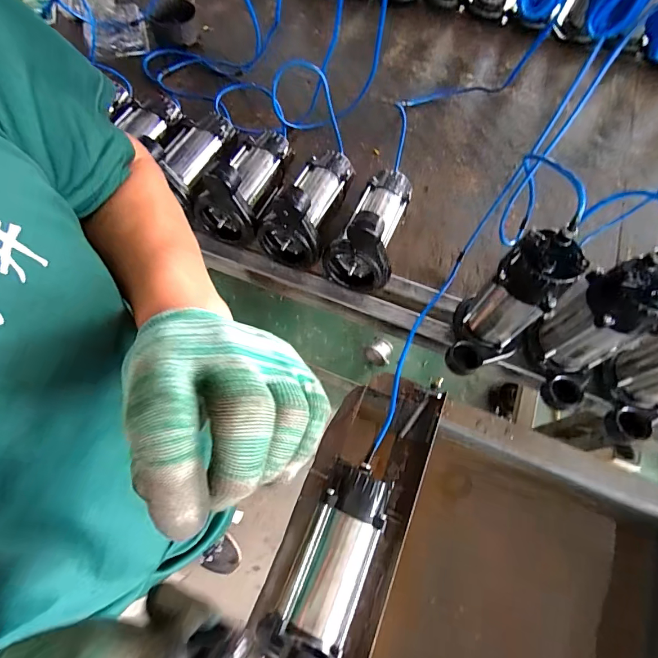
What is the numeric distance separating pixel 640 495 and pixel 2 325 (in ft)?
2.701

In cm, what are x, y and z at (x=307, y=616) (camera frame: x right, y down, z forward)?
(-2.6, 33.4, 47.7)

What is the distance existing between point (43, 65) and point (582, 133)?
3.694ft

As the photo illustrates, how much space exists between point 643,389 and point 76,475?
76.4cm

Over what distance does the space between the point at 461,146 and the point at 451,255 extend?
0.308 m

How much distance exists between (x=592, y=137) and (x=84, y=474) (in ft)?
3.989

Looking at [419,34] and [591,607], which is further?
[419,34]

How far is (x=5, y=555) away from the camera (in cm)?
22.4

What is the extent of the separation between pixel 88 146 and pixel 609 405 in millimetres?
807

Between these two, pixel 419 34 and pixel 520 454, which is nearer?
pixel 520 454

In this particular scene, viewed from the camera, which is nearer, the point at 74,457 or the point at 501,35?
the point at 74,457

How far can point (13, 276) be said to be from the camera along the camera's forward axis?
0.203 metres

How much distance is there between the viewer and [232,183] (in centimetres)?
65.0

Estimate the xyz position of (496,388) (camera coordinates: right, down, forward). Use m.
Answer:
(0.612, 0.216, 1.493)

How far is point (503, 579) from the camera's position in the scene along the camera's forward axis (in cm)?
79.8

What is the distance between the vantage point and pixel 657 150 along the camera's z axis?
970 millimetres

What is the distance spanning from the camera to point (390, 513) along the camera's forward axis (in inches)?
23.63

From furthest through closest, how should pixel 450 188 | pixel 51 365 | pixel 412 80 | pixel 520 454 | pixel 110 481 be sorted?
pixel 412 80
pixel 450 188
pixel 520 454
pixel 110 481
pixel 51 365

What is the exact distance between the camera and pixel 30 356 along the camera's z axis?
20.9 cm

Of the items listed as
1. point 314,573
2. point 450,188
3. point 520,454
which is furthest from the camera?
point 450,188

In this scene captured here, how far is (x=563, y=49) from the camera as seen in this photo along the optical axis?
43.93 inches

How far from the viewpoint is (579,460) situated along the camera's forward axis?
2.149 ft

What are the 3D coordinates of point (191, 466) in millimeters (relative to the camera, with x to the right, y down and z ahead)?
(-49, 49, 144)
